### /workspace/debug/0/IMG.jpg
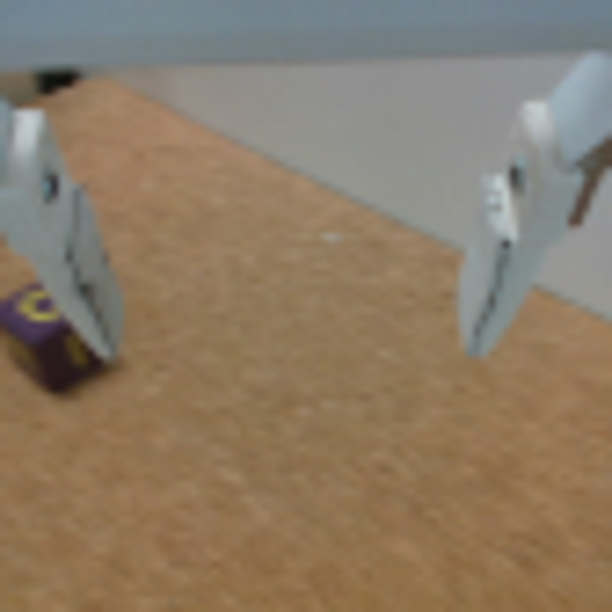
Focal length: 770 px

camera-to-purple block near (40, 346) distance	328 millimeters
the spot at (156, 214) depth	443 millimeters
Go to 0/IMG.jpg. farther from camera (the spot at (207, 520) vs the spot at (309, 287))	the spot at (309, 287)
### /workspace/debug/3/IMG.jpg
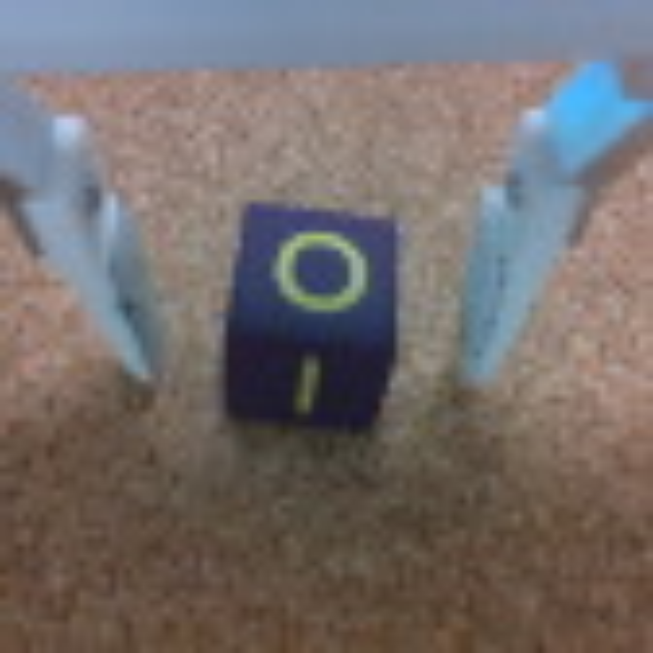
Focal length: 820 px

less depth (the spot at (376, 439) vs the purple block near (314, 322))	the purple block near (314, 322)
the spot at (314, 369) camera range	166 millimeters
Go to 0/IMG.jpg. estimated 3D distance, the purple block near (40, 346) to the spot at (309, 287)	133 millimeters
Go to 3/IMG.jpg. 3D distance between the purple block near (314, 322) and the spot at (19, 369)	73 millimeters
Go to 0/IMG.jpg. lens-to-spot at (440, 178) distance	398 millimeters
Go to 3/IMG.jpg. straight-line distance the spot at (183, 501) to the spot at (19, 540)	32 millimeters
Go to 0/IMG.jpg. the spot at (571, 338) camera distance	357 millimeters
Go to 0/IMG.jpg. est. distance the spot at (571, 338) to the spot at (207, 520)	184 millimeters
